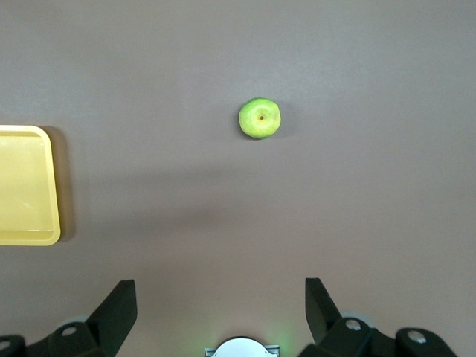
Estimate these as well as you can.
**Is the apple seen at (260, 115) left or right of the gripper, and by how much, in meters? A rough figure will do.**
0.05 m right to line up with the apple seen at (260, 115).

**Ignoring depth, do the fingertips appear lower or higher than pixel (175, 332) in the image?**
In the image, the fingertips appear higher than pixel (175, 332).

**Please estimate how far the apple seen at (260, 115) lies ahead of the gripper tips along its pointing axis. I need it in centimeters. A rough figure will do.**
39 cm ahead.

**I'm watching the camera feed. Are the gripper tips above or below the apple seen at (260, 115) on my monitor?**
The gripper tips appear below the apple seen at (260, 115) in the camera image.

